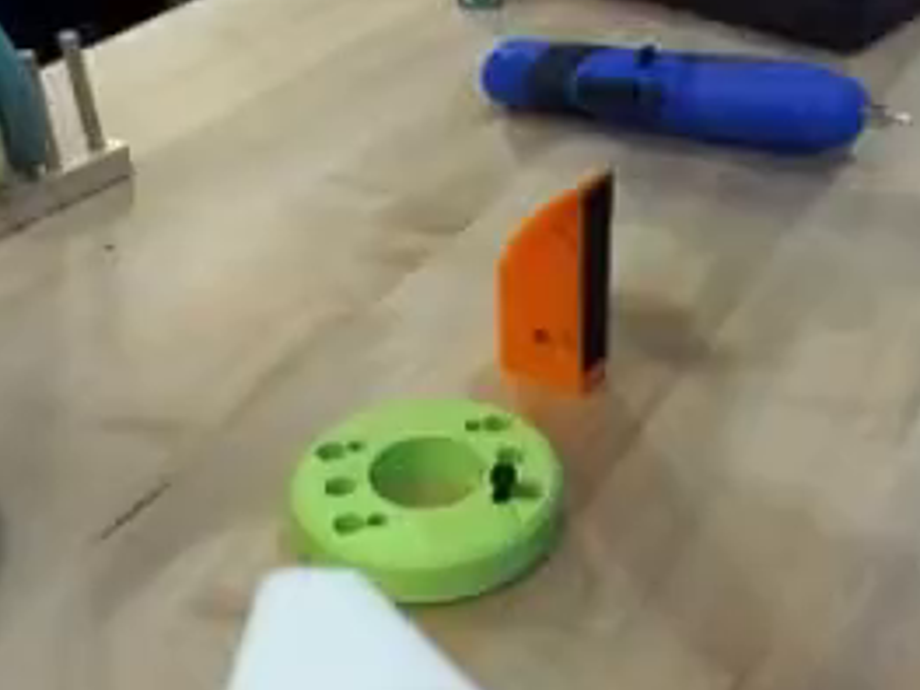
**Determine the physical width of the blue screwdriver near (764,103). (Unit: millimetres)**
Approx. 43 mm.

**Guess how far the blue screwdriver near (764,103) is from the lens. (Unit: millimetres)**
Approx. 648 mm.

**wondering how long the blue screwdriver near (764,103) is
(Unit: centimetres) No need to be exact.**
Approx. 24 cm.

